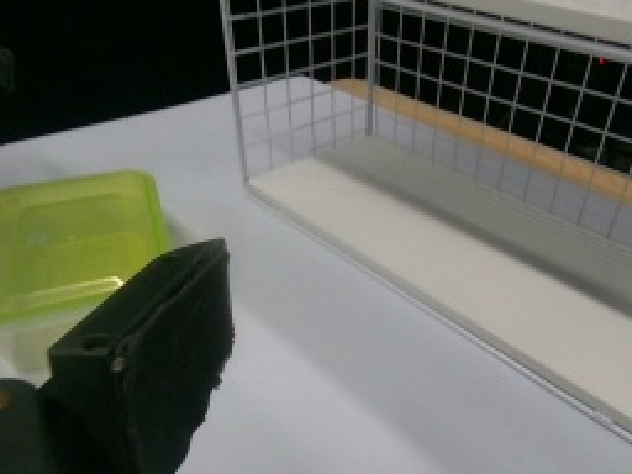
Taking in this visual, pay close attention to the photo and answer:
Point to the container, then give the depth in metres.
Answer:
(60, 248), 0.403 metres

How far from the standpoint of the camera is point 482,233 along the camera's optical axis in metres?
0.400

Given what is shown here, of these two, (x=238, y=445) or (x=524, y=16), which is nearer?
(x=524, y=16)

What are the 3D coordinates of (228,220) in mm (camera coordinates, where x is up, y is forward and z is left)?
(13, 455, 70)

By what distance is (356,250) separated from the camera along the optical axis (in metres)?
0.390

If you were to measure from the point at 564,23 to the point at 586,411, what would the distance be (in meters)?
0.201

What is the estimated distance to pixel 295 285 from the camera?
15.04 inches

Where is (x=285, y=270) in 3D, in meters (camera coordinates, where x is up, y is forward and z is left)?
(-0.024, 0.397, 0.021)

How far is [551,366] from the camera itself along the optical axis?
0.289 m

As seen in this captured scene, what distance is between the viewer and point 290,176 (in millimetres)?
486

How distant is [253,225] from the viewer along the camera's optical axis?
1.465 feet

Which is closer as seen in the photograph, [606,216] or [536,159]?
[606,216]

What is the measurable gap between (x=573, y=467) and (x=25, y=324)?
0.288 metres

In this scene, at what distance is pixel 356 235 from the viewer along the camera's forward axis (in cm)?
40.5

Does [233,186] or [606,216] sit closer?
[606,216]

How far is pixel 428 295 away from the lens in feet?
1.136

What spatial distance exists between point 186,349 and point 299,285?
0.999 ft

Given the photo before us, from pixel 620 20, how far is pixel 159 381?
231mm
